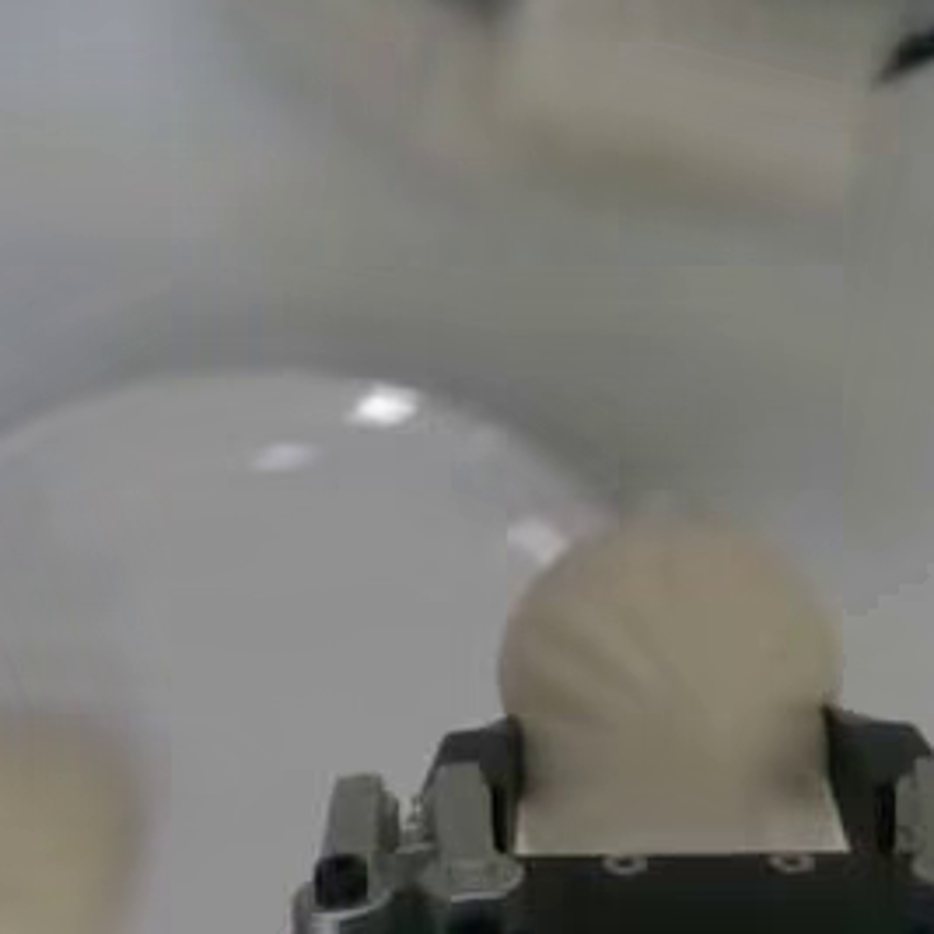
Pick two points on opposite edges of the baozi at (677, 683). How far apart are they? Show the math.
Actual span: about 6.6 cm
Edge pixels: (501, 683), (837, 683)
Span in the image = 837 - 501 = 336 px
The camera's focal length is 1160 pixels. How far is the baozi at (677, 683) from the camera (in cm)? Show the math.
Depth = focal length * actual span / span in the image = 1160 * 6.6 / 336 = 22.8 cm
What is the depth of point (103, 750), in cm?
36.6
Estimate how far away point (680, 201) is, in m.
0.445
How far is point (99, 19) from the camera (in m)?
0.373
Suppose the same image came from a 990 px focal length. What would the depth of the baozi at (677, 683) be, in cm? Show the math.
Depth = focal length * actual span / span in the image = 990 * 6.6 / 336 = 19.4 cm
